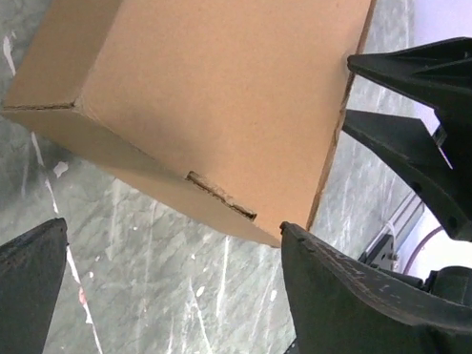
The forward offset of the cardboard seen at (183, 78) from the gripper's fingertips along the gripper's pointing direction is 5.9 cm.
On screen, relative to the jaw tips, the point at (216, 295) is lower.
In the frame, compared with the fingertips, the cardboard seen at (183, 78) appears higher.
